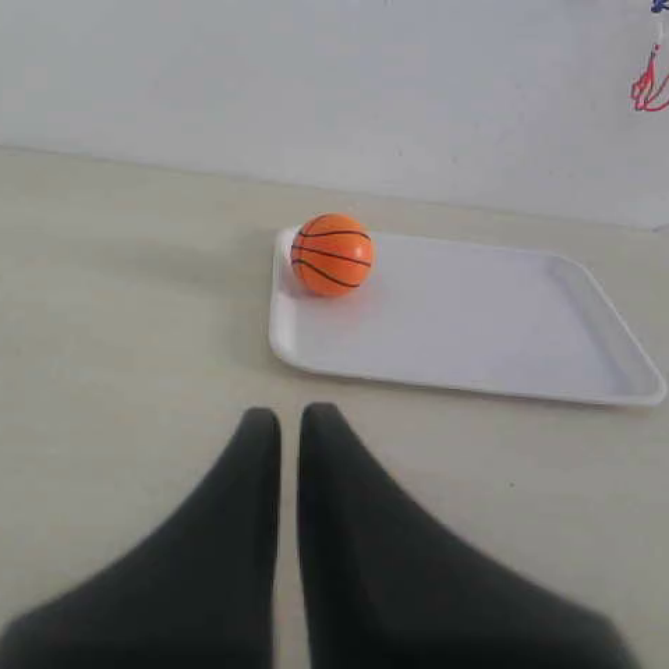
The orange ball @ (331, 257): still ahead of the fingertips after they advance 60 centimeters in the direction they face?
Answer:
no
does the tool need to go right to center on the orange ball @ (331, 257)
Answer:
yes
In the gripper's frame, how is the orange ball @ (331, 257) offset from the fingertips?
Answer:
right 2.7 centimeters / down 6.6 centimeters / forward 35.9 centimeters
